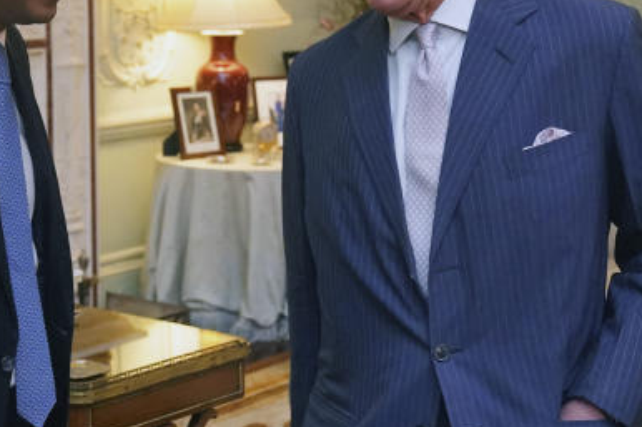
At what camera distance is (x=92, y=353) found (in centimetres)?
267

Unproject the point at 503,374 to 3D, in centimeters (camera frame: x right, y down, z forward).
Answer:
(20, 18, 150)

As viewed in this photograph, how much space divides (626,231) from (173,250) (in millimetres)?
4217

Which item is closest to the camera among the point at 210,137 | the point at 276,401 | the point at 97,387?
the point at 97,387

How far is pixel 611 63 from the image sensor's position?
5.07ft

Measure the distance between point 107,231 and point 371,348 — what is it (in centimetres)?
438

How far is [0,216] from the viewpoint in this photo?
150 cm

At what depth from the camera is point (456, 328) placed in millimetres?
1502

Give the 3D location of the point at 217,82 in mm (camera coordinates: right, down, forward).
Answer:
(-457, -577, 5901)

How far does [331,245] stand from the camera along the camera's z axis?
1.60 metres

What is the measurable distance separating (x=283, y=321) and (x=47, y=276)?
3969 mm

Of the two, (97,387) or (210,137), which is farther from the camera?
(210,137)

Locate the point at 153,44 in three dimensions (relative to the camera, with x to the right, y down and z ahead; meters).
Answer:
(-0.74, -0.75, 5.92)

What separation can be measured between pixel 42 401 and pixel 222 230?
158 inches

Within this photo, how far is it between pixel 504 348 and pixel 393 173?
23 cm

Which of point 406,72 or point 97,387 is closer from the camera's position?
point 406,72

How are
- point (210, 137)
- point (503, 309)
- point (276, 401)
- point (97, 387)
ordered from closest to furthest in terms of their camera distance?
point (503, 309) < point (97, 387) < point (276, 401) < point (210, 137)

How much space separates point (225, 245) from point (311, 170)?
399 centimetres

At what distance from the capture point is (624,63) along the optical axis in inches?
60.9

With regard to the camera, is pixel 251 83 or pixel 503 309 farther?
pixel 251 83

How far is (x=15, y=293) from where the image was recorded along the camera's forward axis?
1559 mm

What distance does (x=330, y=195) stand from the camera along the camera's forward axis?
1602mm

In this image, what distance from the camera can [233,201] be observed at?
5.58 meters
